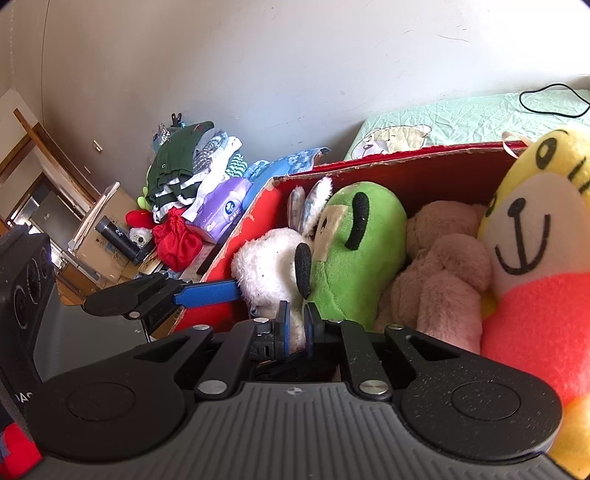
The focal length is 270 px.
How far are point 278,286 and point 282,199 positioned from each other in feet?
0.358

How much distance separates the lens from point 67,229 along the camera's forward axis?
291.3cm

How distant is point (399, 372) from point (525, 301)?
0.072 metres

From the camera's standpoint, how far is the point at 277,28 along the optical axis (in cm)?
47.8

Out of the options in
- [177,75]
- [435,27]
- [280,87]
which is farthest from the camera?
[177,75]

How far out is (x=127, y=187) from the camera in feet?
5.036

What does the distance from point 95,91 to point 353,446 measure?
4.731 feet

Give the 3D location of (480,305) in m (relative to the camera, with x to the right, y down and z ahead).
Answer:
(0.092, 0.032, 0.112)

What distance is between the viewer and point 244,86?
0.647m

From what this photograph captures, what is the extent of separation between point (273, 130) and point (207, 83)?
0.250 meters

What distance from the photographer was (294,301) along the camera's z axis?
0.192 metres

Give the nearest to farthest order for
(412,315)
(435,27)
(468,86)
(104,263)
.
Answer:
1. (412,315)
2. (435,27)
3. (468,86)
4. (104,263)

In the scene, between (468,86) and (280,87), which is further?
(280,87)

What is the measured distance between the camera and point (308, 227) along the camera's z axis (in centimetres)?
21.6

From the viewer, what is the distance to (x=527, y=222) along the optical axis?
0.092 meters

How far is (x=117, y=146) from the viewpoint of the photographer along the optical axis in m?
1.182

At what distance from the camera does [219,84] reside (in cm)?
66.7

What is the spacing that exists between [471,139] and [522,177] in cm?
31.6

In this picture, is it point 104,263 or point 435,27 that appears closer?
point 435,27

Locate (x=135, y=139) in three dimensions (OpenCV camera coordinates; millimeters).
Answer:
(-744, -468, 1055)

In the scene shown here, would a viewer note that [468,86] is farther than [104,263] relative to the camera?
No

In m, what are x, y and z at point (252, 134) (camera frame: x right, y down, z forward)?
(-0.131, -0.318, 0.784)

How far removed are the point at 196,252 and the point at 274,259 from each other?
0.420 meters
